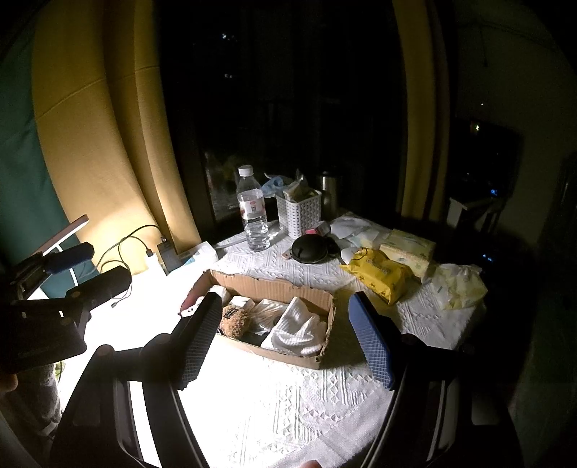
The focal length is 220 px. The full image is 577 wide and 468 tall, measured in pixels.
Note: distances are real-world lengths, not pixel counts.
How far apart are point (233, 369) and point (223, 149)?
20.89 inches

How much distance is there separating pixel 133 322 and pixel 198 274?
20.7 centimetres

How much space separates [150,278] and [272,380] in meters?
0.407

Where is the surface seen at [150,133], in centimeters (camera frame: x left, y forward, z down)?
(25.5, 33.1, -19.3)

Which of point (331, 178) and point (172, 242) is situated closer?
point (172, 242)

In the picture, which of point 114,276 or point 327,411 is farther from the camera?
point 327,411

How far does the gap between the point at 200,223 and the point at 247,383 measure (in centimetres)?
44.8

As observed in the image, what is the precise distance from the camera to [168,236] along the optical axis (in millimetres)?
509

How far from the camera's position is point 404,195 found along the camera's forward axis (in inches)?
30.57

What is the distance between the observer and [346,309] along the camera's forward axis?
16.40 inches

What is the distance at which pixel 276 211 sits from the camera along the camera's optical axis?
0.719 m

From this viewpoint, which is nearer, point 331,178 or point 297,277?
point 297,277

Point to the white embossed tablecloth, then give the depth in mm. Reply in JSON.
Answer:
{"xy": [289, 414], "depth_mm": 254}

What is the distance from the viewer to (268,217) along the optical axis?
0.717 metres

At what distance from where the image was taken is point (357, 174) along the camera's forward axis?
87.4 cm

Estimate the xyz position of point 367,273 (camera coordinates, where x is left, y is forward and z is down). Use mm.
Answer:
(-167, 427, 79)

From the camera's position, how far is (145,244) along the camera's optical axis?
1.444 feet

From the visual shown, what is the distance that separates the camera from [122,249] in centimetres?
43.7
